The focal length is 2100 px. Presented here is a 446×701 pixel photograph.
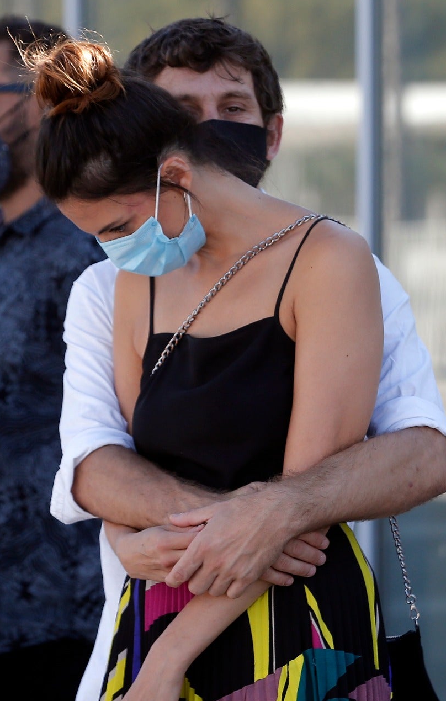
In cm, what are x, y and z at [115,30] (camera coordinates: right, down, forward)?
(-43, -129, 845)

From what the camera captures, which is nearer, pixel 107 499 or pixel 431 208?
pixel 107 499

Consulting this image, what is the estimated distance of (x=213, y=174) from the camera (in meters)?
3.43

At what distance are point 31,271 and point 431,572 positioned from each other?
9.81ft

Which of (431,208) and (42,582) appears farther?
(431,208)

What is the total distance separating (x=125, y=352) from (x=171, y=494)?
455mm

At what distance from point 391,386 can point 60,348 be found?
1.49m

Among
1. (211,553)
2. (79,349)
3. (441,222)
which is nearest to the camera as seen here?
(211,553)

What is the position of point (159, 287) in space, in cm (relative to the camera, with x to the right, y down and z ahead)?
(-11, -11, 365)

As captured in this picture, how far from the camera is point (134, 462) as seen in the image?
3477 mm

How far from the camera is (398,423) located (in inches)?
131

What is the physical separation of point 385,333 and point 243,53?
75cm

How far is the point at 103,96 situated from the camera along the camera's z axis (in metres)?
3.19

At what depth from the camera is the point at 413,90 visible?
734cm

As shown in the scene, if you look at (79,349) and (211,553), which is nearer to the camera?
(211,553)

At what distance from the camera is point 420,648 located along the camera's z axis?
11.2 ft

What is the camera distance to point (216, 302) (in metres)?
3.39

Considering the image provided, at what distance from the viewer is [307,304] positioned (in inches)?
124

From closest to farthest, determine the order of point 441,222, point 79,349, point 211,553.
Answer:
1. point 211,553
2. point 79,349
3. point 441,222

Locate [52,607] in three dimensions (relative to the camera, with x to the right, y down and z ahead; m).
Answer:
(-0.39, 0.59, 4.82)

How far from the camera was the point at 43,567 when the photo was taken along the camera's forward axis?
4838mm

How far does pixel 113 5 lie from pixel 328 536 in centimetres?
552

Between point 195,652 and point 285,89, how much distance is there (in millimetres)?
4911
